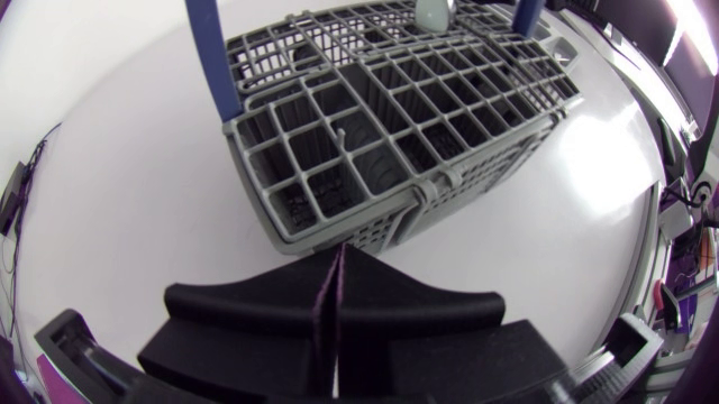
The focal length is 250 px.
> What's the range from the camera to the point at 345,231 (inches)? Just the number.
3.3
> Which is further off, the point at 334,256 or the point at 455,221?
point at 455,221
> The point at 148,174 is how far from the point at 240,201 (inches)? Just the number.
5.5
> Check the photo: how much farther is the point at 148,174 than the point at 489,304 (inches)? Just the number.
7.6
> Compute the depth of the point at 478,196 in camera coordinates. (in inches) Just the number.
8.1
